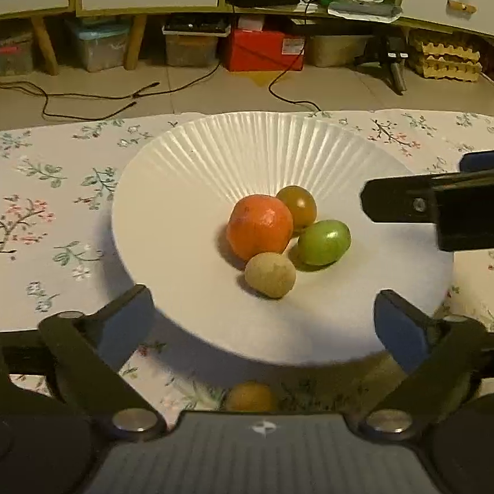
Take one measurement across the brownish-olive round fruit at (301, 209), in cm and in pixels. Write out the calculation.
Real size ≈ 3.0 cm
Endpoints: (288, 186), (310, 225)
Size in pixels = √((310 - 288)² + (225 - 186)²) = 45 px
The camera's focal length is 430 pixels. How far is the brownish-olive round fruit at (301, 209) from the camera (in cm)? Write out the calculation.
Depth = focal length × real size / size in pixels = 430 × 3.0 / 45 = 28.7 cm
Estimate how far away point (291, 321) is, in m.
0.219
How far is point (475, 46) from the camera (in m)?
1.402
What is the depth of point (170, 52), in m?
1.150
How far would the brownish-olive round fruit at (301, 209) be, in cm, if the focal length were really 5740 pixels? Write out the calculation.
Depth = focal length × real size / size in pixels = 5740 × 3.0 / 45 = 382.7 cm
